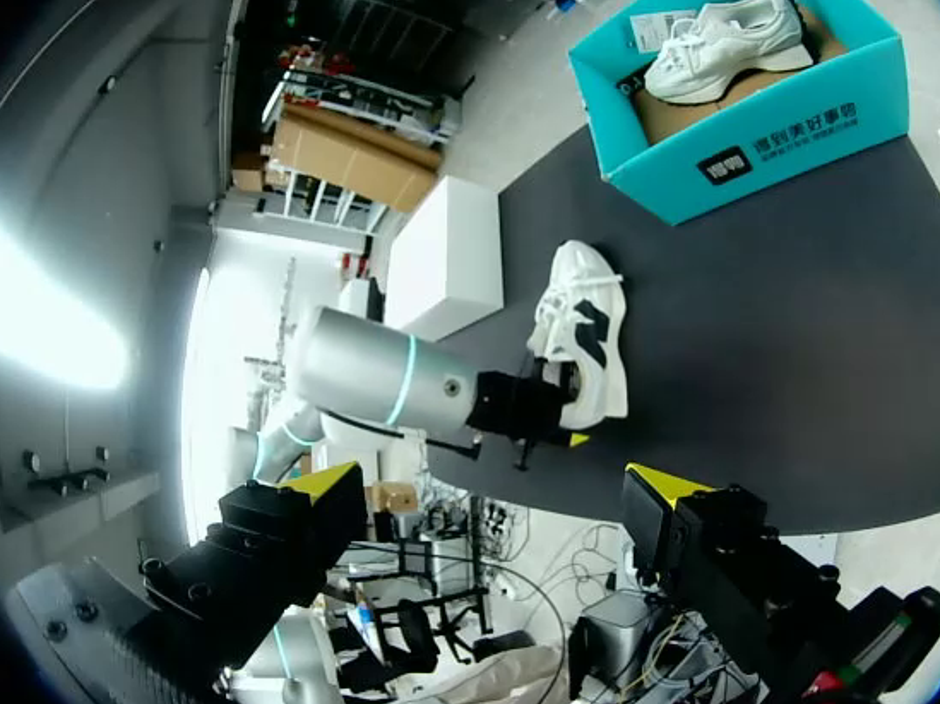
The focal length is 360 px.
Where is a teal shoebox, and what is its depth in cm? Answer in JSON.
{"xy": [757, 156], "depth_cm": 27.6}
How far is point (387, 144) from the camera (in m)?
3.084
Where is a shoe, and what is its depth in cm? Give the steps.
Pixel: (583, 305)
Endpoints: (531, 335), (617, 334)
Size in the image = √((617 − 531)² + (335 − 334)²) = 86 px
True size ≈ 12.4 cm
Depth = focal length × true size ÷ size in the image = 360 × 12.4 ÷ 86 = 51.9 cm
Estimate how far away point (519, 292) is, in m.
0.728
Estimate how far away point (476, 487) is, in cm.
78.2
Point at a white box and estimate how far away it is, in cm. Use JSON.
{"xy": [446, 288], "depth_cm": 69.1}
